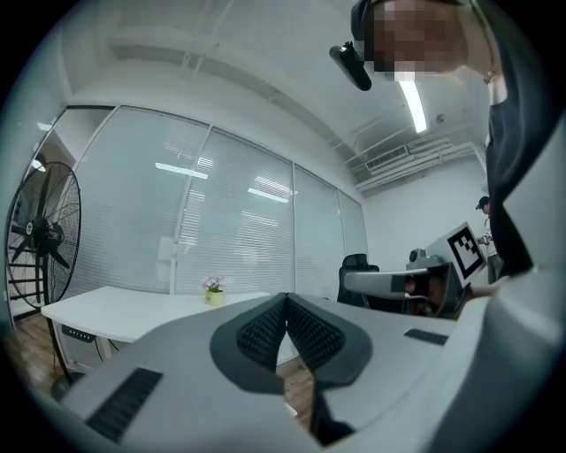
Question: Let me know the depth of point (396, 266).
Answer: Roughly 84.7 in.

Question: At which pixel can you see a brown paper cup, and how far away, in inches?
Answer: There isn't a brown paper cup in this view.

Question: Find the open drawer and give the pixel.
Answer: I can't find the open drawer in this picture.

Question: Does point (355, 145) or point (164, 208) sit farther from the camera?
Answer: Point (355, 145) is deeper.

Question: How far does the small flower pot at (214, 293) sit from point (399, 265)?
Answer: They're about 121.5 in apart.

